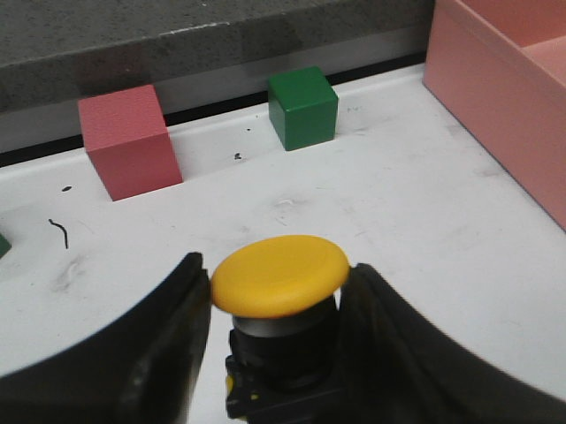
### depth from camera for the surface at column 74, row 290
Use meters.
Close to 0.310 meters.

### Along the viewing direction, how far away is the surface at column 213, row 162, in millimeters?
That's 384 millimeters.

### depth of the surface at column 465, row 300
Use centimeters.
30.4 centimeters or so.

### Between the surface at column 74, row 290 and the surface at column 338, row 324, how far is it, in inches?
I get 10.1 inches.

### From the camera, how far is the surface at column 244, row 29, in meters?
I'd say 0.360 meters.

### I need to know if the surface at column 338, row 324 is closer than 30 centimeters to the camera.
Yes

